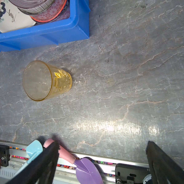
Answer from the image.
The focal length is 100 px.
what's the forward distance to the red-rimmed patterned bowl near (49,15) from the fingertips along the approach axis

7.0 in

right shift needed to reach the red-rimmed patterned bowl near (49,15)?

no

